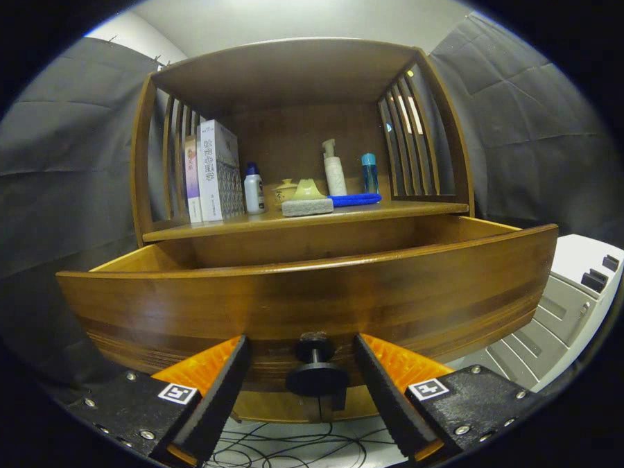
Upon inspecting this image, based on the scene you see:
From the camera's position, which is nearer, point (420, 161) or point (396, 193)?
point (420, 161)

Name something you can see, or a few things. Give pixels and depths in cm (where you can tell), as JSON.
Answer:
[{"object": "countertop", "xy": [306, 219], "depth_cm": 29.7}, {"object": "knob", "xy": [317, 371]}]

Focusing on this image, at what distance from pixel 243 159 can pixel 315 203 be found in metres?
0.42

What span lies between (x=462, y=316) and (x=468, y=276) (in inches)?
1.61

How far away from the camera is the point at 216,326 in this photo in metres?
0.13

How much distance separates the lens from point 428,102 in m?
0.99

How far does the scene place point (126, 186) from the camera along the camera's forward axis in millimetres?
709

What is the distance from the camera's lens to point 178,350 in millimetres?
136

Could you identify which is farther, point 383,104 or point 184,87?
point 383,104

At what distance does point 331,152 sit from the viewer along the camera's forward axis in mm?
551

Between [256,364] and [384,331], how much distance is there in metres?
0.10

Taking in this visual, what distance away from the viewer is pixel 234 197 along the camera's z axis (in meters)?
0.51

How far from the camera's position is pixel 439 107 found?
0.946ft

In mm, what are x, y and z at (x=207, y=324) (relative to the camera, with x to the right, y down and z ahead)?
(-71, 71, 132)

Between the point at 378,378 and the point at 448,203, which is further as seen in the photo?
the point at 448,203

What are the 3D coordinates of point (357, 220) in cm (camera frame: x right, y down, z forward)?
(6.0, -2.1, 29.7)

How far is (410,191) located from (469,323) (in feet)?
1.44

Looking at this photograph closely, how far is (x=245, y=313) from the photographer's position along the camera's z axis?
0.13m
